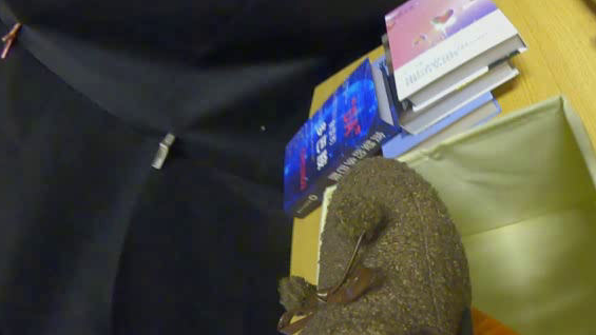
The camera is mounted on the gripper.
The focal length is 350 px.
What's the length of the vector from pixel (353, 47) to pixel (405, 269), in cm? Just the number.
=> 69.9
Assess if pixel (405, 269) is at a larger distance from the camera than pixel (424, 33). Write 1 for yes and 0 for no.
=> 0
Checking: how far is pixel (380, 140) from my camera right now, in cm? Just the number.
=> 45.1
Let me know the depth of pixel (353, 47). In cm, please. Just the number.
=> 72.7
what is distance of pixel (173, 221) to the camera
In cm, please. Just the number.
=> 84.5
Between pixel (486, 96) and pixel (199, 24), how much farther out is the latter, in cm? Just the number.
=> 37.3
